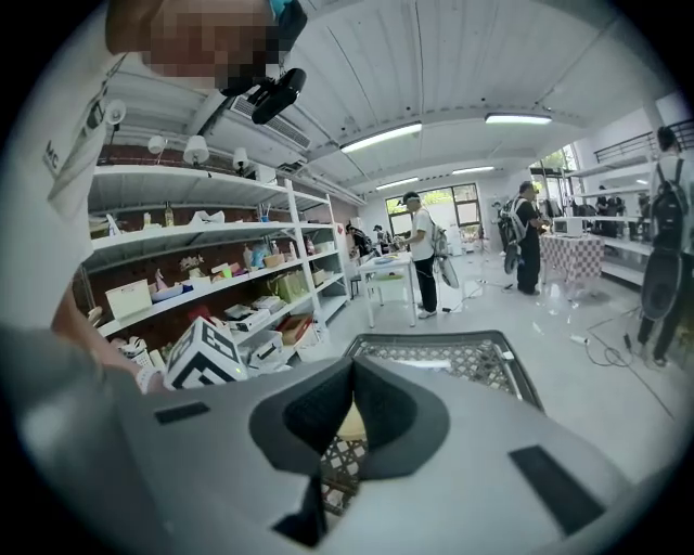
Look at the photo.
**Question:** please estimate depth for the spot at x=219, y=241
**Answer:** Approx. 55.9 in

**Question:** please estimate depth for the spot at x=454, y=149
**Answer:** Approx. 114.6 in

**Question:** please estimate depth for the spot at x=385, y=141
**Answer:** Approx. 103.0 in

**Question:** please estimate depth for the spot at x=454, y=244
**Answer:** Approx. 205.7 in

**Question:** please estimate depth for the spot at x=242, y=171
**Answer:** Approx. 49.5 in

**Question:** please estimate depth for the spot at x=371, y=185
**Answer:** Approx. 190.5 in

